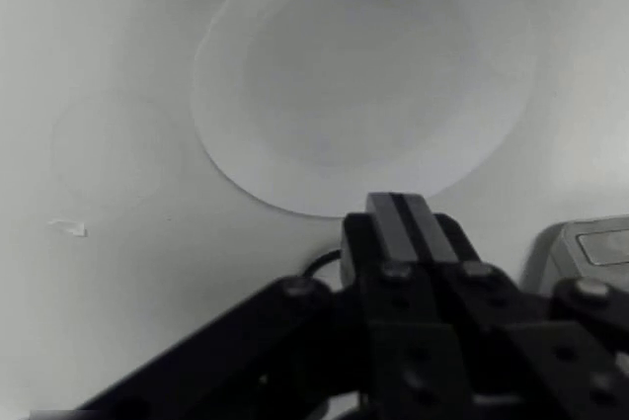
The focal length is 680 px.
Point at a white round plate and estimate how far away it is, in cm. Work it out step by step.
Location: (367, 55)
Edges: (191, 109), (531, 30)
Span in the image = √((531 − 191)² + (109 − 30)²) = 349 px
True span ≈ 19.1 cm
Depth = focal length × true span / span in the image = 680 × 19.1 / 349 = 37.2 cm
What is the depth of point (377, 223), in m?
0.152
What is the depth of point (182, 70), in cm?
37.6
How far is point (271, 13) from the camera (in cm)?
35.4
